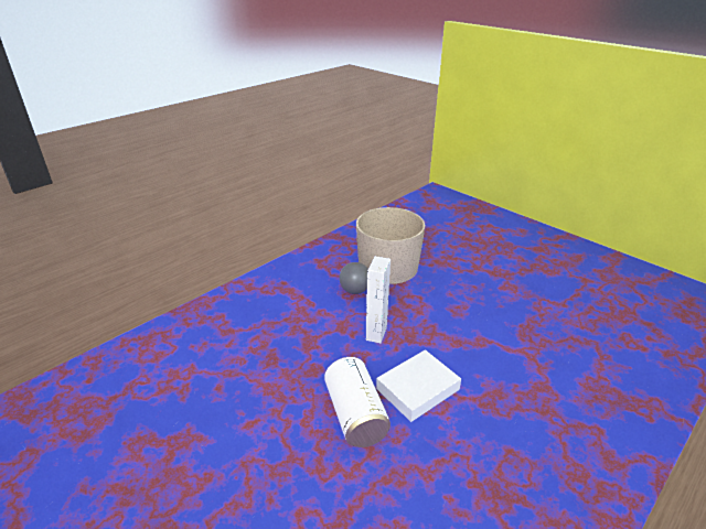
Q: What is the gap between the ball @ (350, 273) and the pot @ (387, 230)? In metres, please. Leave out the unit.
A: 0.016
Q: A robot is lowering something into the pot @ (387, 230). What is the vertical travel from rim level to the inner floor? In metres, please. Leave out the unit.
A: 0.100
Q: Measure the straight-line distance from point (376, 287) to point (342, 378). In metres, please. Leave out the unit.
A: 0.166
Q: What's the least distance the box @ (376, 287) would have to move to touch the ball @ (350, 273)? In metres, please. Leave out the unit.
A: 0.077
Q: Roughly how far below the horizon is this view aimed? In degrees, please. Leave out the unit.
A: 34
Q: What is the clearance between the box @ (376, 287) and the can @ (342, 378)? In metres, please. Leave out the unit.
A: 0.096
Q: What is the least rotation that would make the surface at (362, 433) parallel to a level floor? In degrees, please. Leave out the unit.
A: 90
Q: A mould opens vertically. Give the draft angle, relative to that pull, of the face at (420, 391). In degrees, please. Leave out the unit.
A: 90
